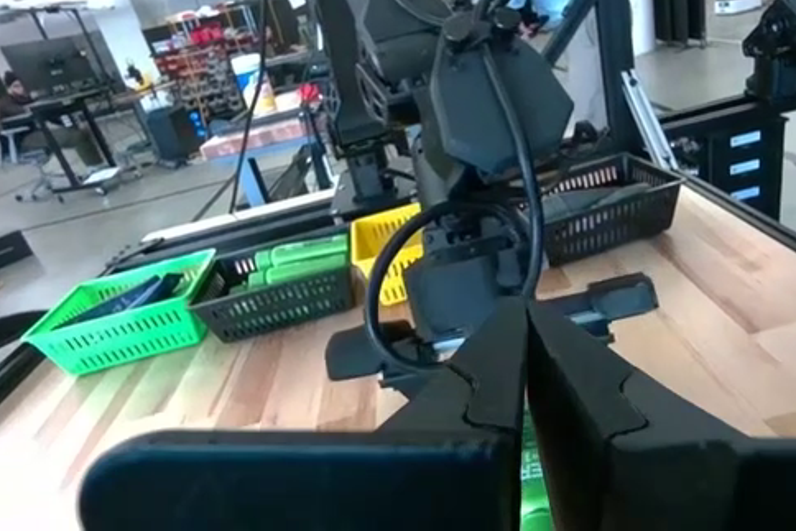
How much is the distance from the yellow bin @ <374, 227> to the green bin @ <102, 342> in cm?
27.6 cm

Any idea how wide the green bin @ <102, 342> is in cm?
15.1 cm

